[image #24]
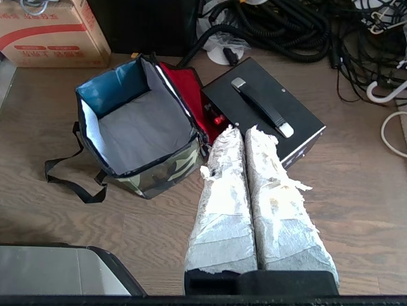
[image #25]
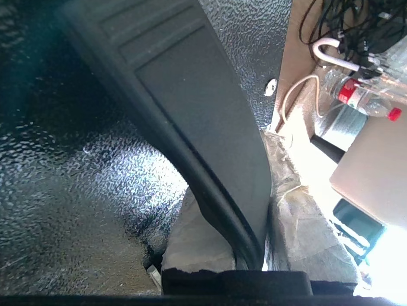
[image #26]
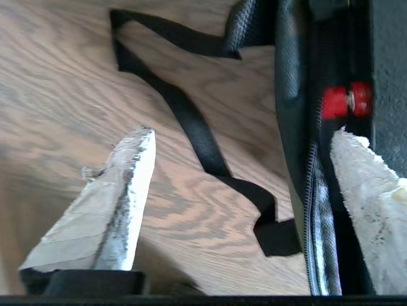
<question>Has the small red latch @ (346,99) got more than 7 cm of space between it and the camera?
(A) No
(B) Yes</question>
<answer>B</answer>
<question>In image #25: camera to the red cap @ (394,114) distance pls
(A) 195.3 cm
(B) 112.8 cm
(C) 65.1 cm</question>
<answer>C</answer>
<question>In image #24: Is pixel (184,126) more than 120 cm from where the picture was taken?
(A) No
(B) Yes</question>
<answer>A</answer>
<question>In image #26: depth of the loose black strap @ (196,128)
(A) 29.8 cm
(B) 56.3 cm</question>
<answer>A</answer>
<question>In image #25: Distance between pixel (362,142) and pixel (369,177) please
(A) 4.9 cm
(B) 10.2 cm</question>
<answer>B</answer>
